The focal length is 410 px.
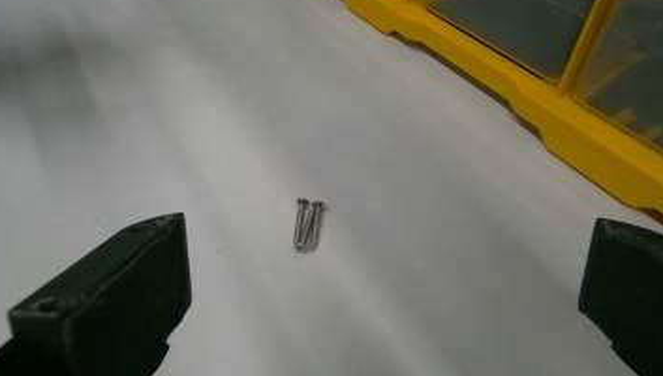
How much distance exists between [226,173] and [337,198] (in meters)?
0.066

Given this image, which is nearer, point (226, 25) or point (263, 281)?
point (263, 281)

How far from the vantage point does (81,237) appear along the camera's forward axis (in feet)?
0.706

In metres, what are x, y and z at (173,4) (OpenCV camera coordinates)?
(-0.135, -0.157, 0.357)

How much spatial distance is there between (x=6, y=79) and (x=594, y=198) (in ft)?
1.306

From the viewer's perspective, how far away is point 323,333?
0.170 m

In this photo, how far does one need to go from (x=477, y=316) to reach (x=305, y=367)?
0.074m

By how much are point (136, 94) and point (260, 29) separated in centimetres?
10.4

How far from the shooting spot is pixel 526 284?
0.564 feet

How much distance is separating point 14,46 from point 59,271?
0.242m

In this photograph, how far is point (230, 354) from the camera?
169 millimetres

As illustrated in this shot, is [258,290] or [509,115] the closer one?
[258,290]

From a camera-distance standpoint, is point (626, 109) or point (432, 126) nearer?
point (626, 109)

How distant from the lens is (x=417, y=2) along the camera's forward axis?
0.268m

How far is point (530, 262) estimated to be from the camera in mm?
178

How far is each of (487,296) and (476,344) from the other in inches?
0.86

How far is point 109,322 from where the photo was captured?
0.204ft

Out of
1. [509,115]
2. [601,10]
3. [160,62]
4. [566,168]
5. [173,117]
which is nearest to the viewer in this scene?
[601,10]

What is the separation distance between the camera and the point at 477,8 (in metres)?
0.230

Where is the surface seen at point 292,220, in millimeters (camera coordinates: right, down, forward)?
(-20, 17, 207)

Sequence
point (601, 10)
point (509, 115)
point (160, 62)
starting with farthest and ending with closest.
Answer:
point (160, 62), point (509, 115), point (601, 10)

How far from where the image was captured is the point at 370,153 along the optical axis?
0.748 feet

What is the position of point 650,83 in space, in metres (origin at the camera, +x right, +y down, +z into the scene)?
(0.134, -0.044, 0.167)
